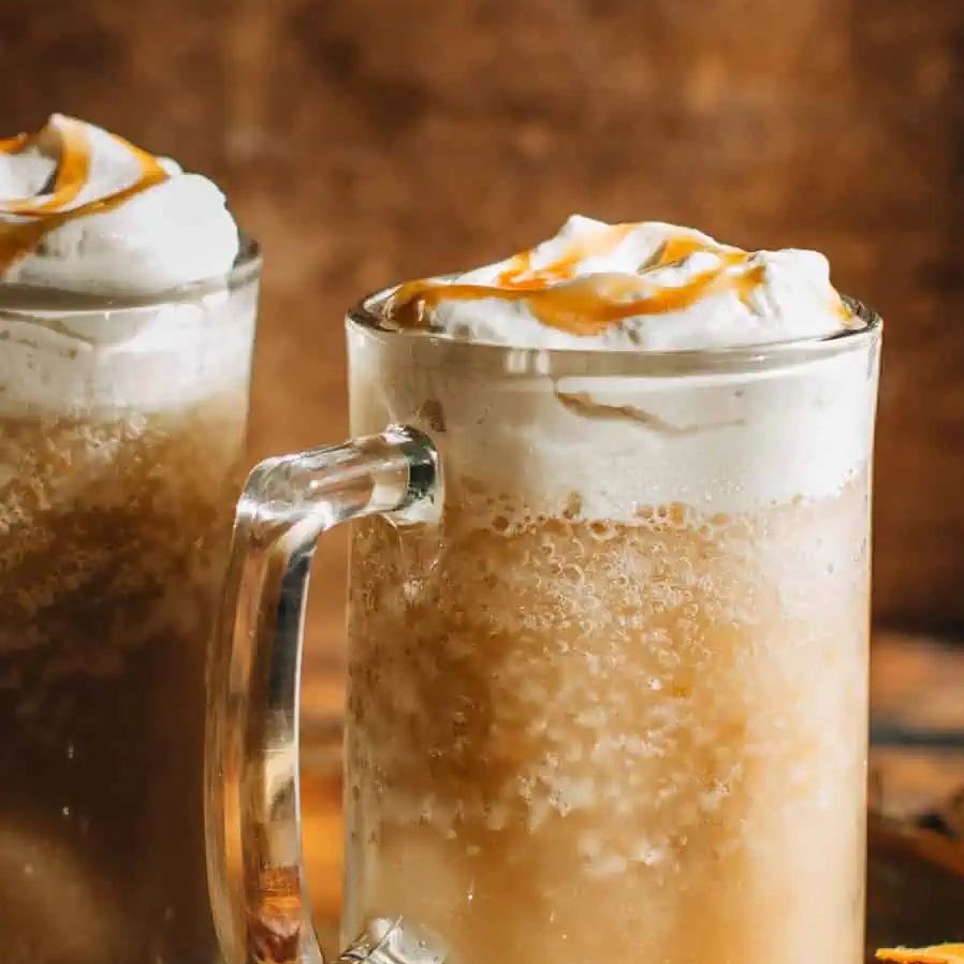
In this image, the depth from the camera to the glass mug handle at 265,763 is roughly 19 inches.
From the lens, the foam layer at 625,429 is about 18 inches away.
